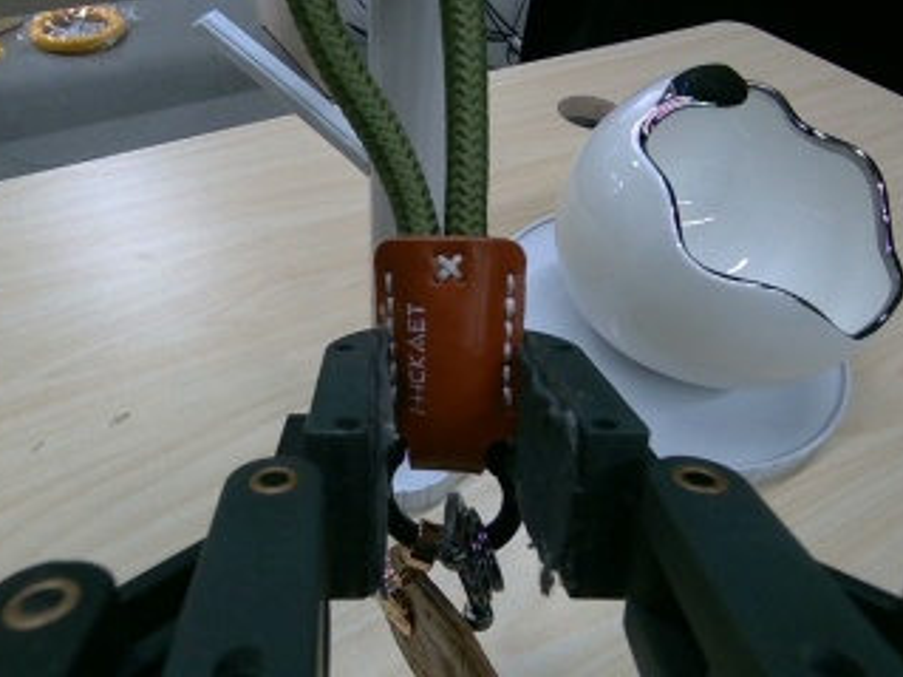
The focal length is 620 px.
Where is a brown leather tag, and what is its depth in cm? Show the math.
Location: (445, 349)
Edges: (450, 236), (450, 468)
Size in the image = 468 - 236 = 232 px
Physical size ≈ 4.0 cm
Depth = focal length · physical size / size in the image = 620 · 4.0 / 232 = 10.7 cm
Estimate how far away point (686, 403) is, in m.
0.261
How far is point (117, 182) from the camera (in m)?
0.367
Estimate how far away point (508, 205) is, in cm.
37.1
